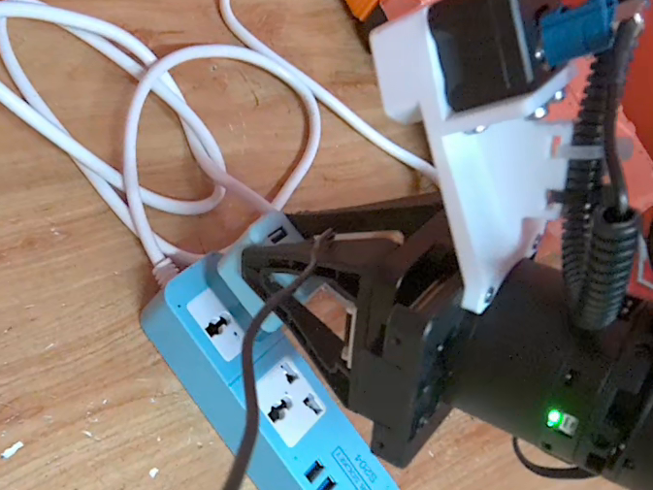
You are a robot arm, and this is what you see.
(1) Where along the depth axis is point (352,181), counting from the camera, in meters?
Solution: 0.481 m
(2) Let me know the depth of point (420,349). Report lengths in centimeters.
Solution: 22.9 cm
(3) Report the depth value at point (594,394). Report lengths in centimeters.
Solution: 23.0 cm
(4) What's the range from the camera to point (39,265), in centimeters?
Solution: 30.6 cm
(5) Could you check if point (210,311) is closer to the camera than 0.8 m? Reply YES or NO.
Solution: YES
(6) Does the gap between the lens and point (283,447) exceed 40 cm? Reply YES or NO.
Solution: NO
